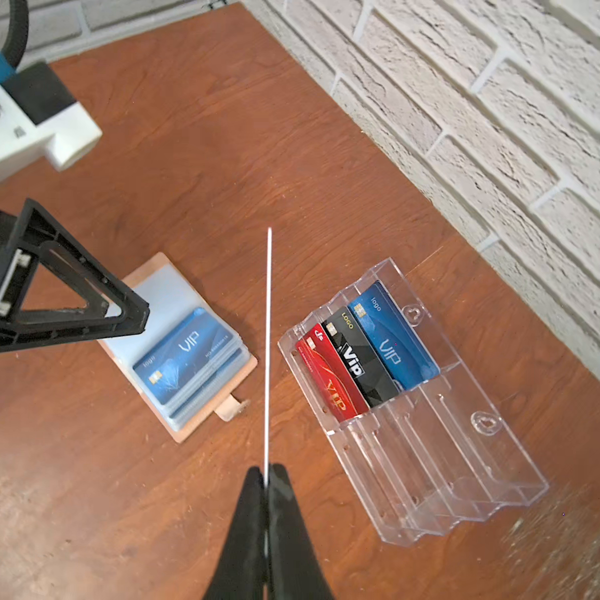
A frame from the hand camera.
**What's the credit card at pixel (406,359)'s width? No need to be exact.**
0.04 m.

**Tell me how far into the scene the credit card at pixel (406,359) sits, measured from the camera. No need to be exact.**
0.29 m.

